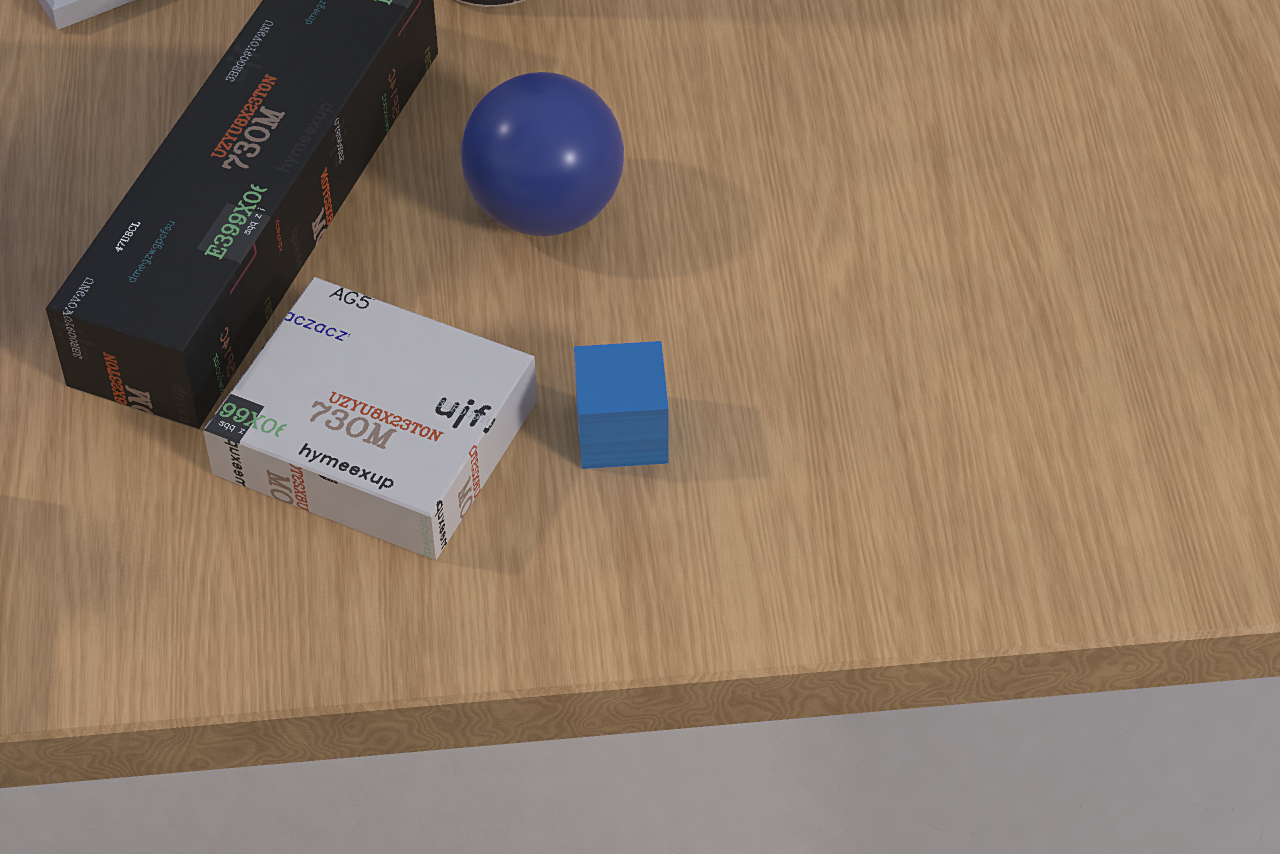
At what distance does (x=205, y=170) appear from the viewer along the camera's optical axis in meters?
0.94

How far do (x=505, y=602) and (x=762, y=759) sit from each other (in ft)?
3.58

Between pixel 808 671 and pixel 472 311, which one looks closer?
pixel 808 671

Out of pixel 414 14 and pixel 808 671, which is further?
pixel 414 14

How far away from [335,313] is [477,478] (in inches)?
3.02

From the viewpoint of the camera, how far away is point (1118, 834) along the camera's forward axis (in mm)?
1911

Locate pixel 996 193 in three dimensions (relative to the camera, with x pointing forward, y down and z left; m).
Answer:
(0.989, -0.083, -0.127)

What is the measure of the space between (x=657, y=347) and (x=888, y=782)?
107.9 centimetres

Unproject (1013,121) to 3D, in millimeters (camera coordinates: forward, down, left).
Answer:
(1012, -112, -136)

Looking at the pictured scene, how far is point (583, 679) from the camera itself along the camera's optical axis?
0.86 m

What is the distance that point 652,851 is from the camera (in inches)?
75.00

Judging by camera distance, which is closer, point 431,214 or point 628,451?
point 628,451

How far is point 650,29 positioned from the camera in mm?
1043

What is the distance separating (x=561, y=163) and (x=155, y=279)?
0.463ft

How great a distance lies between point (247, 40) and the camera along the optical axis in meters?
0.98

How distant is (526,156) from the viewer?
93.6 cm

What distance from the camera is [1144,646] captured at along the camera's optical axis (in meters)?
0.87
